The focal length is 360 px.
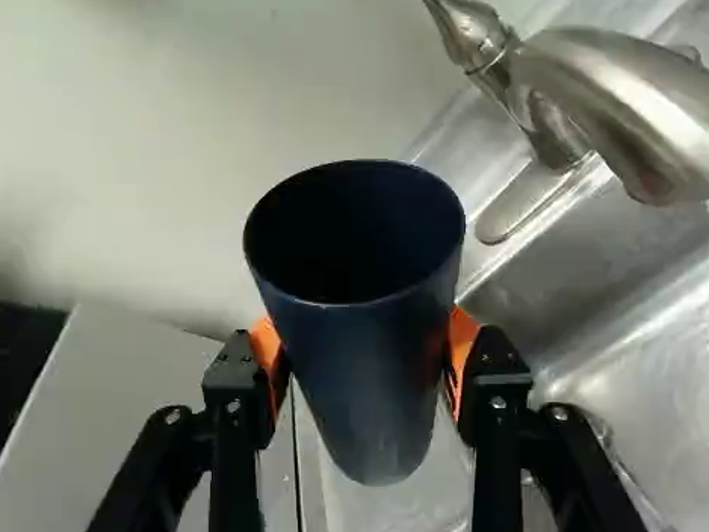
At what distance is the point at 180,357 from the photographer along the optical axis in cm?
46.7

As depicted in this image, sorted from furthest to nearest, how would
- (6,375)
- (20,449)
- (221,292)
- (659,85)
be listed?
(221,292), (6,375), (20,449), (659,85)

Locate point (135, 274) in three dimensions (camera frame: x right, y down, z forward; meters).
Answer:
(-0.302, 0.011, 0.505)

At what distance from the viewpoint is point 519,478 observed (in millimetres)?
102

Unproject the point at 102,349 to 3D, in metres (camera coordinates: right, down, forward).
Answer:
(-0.280, 0.092, 0.411)

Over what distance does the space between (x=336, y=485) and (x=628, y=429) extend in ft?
1.137

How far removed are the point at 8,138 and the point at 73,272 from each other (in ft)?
0.605

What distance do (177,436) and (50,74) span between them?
397mm

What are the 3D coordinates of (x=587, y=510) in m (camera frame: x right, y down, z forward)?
(0.060, 0.063, 0.094)

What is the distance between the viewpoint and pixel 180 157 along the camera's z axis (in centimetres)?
41.1

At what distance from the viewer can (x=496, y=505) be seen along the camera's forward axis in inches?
3.75

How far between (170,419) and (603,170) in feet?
1.302

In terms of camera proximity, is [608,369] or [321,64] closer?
[321,64]

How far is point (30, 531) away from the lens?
0.938ft

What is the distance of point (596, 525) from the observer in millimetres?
90

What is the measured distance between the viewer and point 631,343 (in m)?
0.435

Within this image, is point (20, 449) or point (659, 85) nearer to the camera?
point (659, 85)

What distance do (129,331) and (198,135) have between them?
24.9cm

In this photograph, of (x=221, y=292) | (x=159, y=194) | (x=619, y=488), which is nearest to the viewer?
(x=619, y=488)

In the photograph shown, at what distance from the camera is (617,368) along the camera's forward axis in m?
0.441

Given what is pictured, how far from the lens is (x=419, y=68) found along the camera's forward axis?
39.1 cm

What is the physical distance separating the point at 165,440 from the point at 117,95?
377 mm
